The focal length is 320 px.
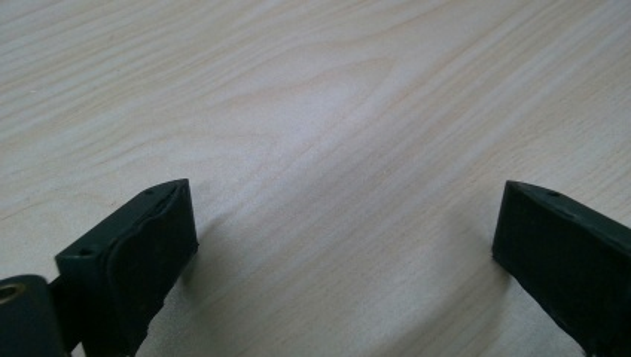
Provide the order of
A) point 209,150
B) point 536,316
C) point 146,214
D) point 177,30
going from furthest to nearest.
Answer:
point 177,30, point 209,150, point 536,316, point 146,214

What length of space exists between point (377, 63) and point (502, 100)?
0.161 feet

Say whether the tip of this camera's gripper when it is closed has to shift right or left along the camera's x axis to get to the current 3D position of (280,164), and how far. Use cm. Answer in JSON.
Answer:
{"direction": "left", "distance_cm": 2.2}

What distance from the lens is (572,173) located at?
0.356 feet

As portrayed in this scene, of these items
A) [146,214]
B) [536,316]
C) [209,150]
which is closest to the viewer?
[146,214]

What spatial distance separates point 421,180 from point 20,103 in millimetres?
152

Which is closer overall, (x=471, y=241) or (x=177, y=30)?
(x=471, y=241)

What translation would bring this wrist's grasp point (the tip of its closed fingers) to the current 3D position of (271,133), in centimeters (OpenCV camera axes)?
(-2.5, -2.4, 0.2)

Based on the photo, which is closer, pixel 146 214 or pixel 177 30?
pixel 146 214

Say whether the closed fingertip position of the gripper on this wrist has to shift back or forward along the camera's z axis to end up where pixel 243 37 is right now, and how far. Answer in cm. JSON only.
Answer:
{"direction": "forward", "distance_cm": 2.1}

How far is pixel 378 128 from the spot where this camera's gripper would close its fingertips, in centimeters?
2.9

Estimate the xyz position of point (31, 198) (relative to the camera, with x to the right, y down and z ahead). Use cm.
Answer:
(-9.4, 0.7, 10.7)

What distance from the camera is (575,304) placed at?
0.07 metres

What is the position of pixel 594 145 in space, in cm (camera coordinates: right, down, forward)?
(9.8, -1.2, 11.3)

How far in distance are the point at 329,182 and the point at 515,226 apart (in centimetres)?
5.4

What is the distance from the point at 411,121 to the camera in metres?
0.12

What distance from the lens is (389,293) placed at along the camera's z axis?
95mm

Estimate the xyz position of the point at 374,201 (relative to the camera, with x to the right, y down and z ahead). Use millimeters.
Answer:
(19, 7, 105)

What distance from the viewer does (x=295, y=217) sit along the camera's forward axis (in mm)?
104

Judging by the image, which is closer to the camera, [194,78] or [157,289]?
[157,289]

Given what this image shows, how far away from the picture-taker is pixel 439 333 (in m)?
0.09

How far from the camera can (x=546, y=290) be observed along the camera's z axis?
74mm

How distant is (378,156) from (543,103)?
0.07 metres

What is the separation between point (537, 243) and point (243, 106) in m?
0.10

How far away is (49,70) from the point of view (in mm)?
129

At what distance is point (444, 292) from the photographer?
95 millimetres

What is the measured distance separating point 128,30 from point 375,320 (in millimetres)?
150
